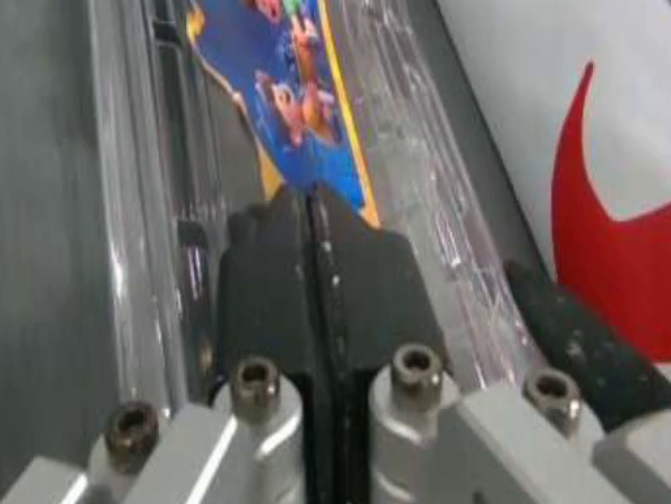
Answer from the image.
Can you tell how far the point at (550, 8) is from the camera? It's about 30.6 cm away.
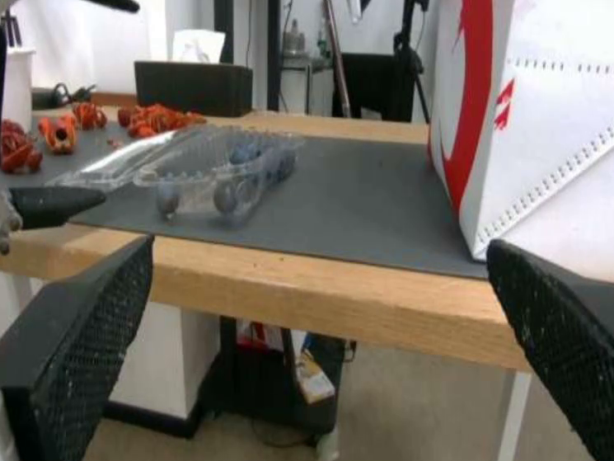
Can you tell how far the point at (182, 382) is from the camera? It's about 115.4 cm away.
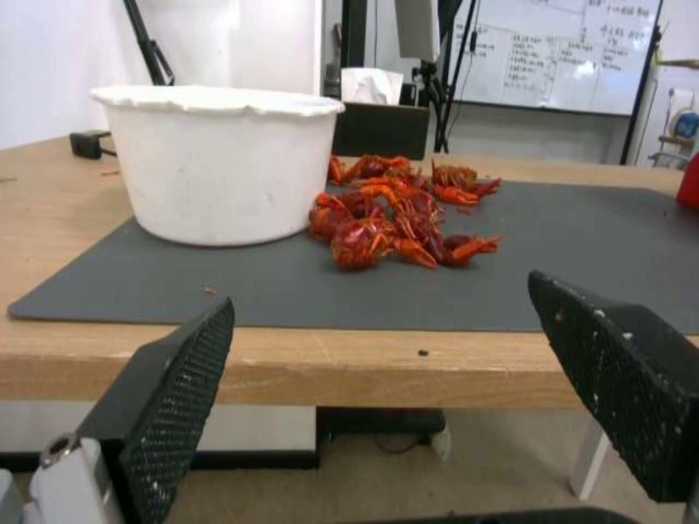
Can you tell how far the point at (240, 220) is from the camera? It's about 33.3 cm away.
